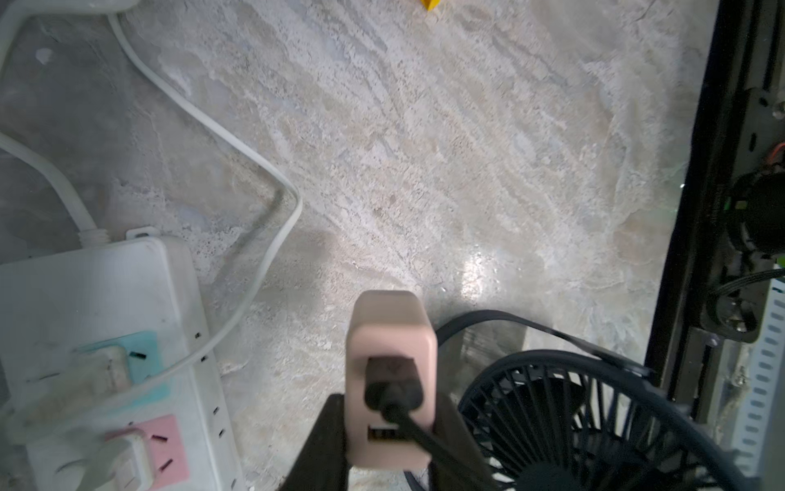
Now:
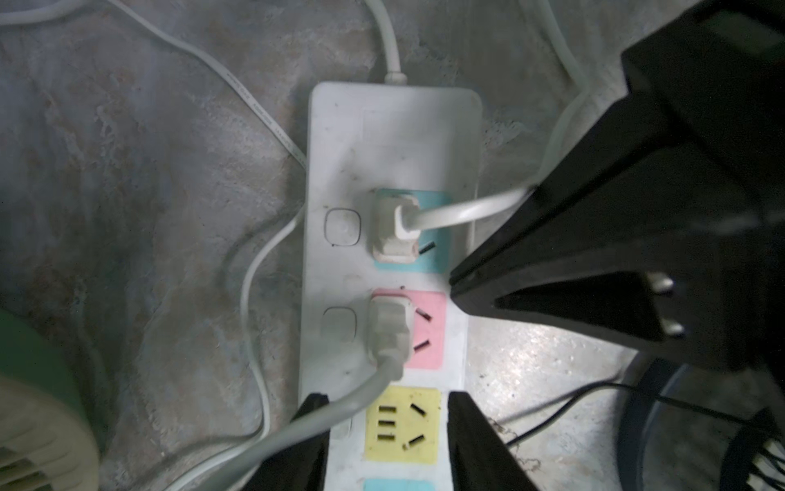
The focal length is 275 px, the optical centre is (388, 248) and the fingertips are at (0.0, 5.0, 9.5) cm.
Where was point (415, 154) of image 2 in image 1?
[108, 308]
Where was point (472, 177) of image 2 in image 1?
[169, 311]
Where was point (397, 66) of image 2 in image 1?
[87, 223]
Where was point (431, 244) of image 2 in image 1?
[148, 376]
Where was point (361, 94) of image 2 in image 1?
[33, 271]
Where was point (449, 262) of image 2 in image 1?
[171, 387]
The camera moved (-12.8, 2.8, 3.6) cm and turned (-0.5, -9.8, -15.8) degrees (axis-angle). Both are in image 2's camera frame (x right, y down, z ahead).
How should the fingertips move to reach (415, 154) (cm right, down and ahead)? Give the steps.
In image 1: (108, 308)
Lens distortion: small
Without the rotation = (108, 308) rotated by (0.5, 9.8, 15.8) degrees = (186, 236)
Parallax in x = 186 - 415 = -229 px
Pixels from centre = 186 - 388 = -202 px
Depth = (focal length * move right - pixels from centre * move ahead) / parallax = (275 * (-12.8) - (-202) * 3.6) / (-229) = (-3520 - (-727.2)) / (-229) = -2792.8 / (-229) = 12.2 cm
Right of the camera ~ 1.2 cm
Down from the camera ~ -3.9 cm
Offset = (right, down, depth) - fingertips = (1.2, -3.9, 12.2) - (0.0, 5.0, 9.5) = (1.2, -8.9, 2.7) cm
Is that point where the fingertips would close? no
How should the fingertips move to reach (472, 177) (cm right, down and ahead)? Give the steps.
In image 1: (169, 311)
Lens distortion: small
Without the rotation = (169, 311) rotated by (0.5, 9.8, 15.8) degrees = (230, 253)
Parallax in x = 230 - 472 = -242 px
Pixels from centre = 230 - 388 = -158 px
Depth = (focal length * move right - pixels from centre * move ahead) / parallax = (275 * (-12.8) - (-158) * 3.6) / (-242) = (-3520 - (-568.8)) / (-242) = -2951.2 / (-242) = 12.2 cm
Right of the camera ~ 3.7 cm
Down from the camera ~ -3.0 cm
Offset = (right, down, depth) - fingertips = (3.7, -3.0, 12.2) - (0.0, 5.0, 9.5) = (3.7, -8.0, 2.7) cm
Is that point where the fingertips would close? no
